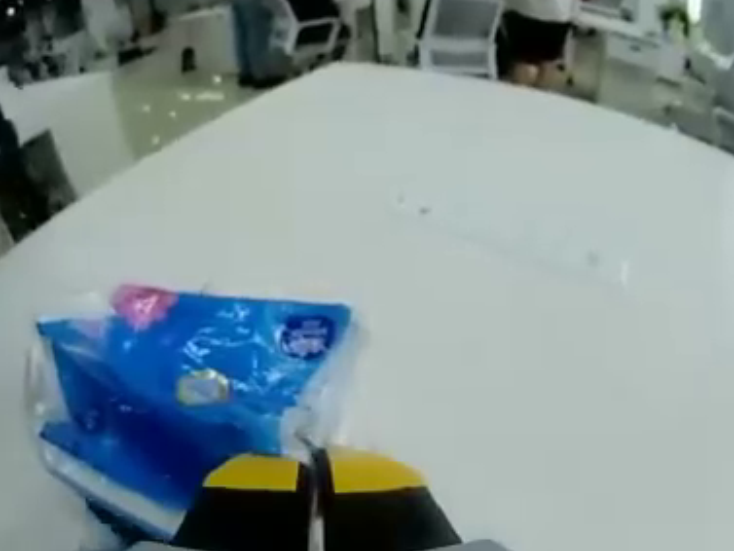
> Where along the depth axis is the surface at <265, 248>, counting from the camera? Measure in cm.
43 centimetres
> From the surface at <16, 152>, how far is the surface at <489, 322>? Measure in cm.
91 centimetres
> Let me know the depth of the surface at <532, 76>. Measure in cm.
224 centimetres
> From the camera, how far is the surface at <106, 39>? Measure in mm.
3844 millimetres
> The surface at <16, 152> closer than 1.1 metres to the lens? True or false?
true
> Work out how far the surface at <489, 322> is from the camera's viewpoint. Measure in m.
0.34 metres
